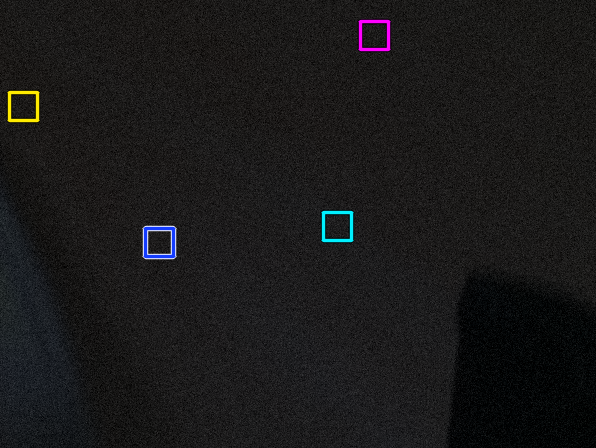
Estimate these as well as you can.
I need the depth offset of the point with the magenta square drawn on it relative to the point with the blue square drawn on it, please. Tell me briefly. Something like 82 mm.
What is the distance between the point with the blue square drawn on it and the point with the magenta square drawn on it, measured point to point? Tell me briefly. The distance is about 133 mm.
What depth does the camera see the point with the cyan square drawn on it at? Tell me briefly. 287 mm.
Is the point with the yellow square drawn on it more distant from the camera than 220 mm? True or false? true
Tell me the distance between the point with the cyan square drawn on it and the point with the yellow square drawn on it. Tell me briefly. Around 120 mm.
